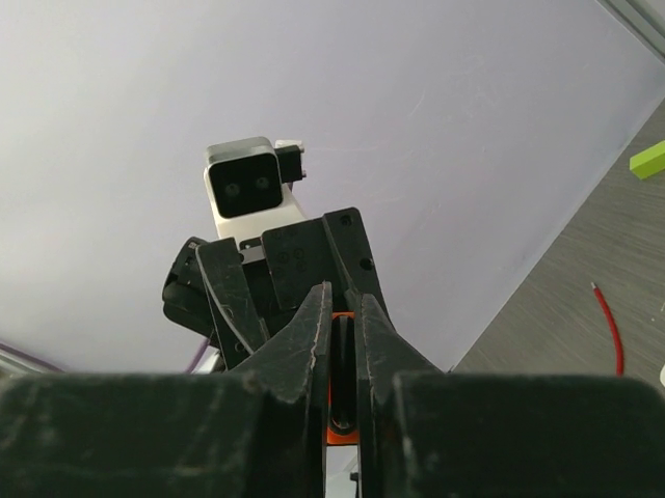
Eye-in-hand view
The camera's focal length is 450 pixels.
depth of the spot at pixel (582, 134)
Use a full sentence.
The picture puts the spot at pixel (582, 134) at a depth of 74.0 cm.
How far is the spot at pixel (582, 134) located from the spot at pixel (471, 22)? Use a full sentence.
The actual distance between the spot at pixel (582, 134) and the spot at pixel (471, 22) is close to 26.8 cm.
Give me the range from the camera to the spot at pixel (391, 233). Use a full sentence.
The spot at pixel (391, 233) is at a depth of 76.3 cm.
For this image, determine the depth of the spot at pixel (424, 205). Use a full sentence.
The spot at pixel (424, 205) is at a depth of 75.5 cm.
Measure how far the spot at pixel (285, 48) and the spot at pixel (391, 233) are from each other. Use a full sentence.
The spot at pixel (391, 233) lies at a distance from the spot at pixel (285, 48) of about 33.6 cm.
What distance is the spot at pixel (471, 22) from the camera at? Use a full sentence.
The z-distance from the camera to the spot at pixel (471, 22) is 68.3 cm.
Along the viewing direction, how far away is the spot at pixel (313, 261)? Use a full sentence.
The spot at pixel (313, 261) lies at roughly 26.9 cm from the camera.
